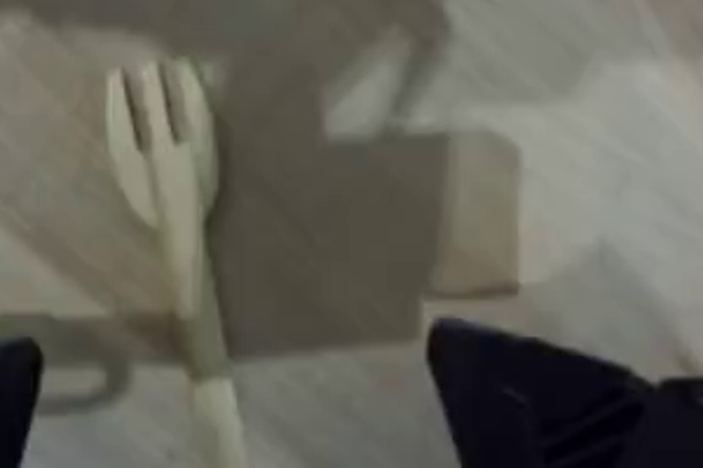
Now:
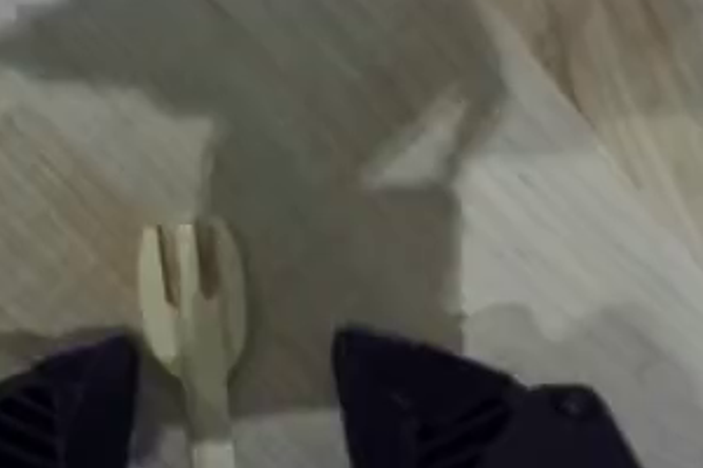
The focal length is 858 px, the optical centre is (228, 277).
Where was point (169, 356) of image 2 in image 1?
[143, 202]
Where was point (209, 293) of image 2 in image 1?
[178, 139]
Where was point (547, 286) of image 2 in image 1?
[516, 110]
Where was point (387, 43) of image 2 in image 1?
out of view
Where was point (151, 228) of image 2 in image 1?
[115, 74]
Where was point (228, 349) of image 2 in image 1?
[202, 193]
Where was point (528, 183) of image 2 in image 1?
[490, 3]
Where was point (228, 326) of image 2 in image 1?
[200, 169]
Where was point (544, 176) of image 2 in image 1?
out of view
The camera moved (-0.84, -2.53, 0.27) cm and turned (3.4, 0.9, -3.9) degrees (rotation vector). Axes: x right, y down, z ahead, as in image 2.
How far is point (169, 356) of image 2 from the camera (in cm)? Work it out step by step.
Same point in image 1: (143, 202)
Lens distortion: small
Without the rotation = (143, 202) rotated by (-3.4, -0.9, 3.9) degrees = (133, 247)
Disparity in y = 247 - 356 = -109 px
Pixels from centre = 247 - 277 = -30 px
Depth = (focal length * move down - pixels from centre * move ahead) / disparity = (858 * (-2.53) - (-30) * 0.27) / (-109) = (-2170.74 - (-8.1)) / (-109) = -2162.64 / (-109) = 19.8 cm
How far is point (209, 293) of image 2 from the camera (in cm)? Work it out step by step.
Same point in image 1: (178, 139)
Lens distortion: small
Without the rotation = (178, 139) rotated by (-3.4, -0.9, 3.9) degrees = (173, 187)
Disparity in y = 187 - 293 = -106 px
Pixels from centre = 187 - 277 = -90 px
Depth = (focal length * move down - pixels from centre * move ahead) / disparity = (858 * (-2.53) - (-90) * 0.27) / (-106) = (-2170.74 - (-24.3)) / (-106) = -2146.44 / (-106) = 20.2 cm
